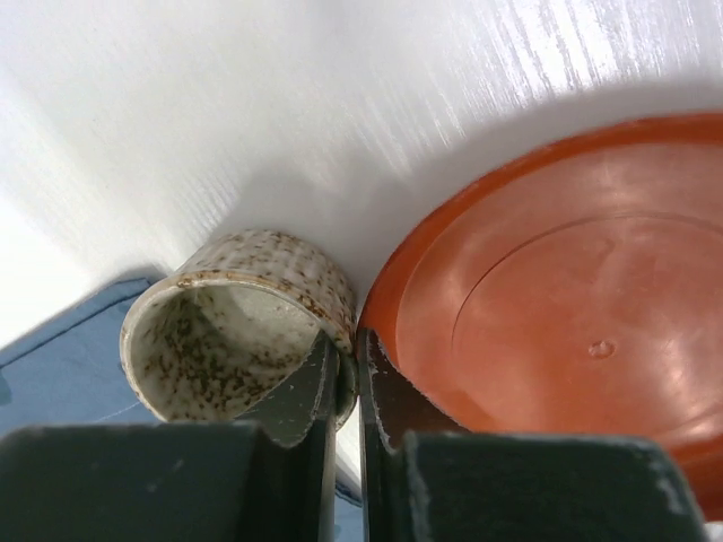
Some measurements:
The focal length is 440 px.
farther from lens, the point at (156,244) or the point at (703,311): the point at (156,244)
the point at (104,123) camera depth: 5.4 inches
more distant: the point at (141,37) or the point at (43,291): the point at (43,291)
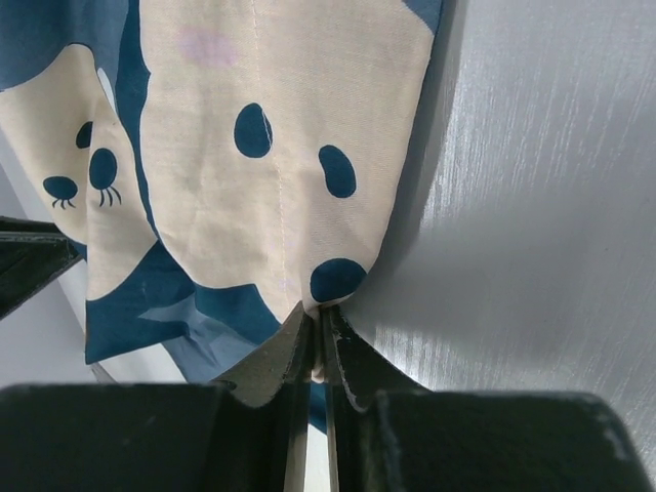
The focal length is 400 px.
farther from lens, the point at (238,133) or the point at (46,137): the point at (46,137)
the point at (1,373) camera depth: 24.0 inches
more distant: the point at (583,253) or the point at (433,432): the point at (583,253)
